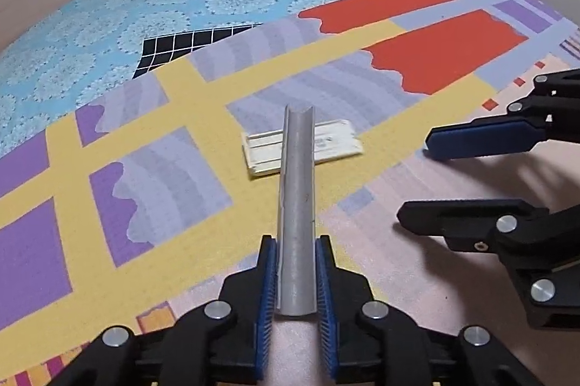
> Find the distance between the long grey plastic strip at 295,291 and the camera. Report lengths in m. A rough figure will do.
I'd say 0.11 m.
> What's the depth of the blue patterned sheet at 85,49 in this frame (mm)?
821 mm or so.
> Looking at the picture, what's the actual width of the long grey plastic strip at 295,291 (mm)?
Approximately 14 mm.
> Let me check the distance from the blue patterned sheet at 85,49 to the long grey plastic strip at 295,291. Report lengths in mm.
roughly 1031 mm
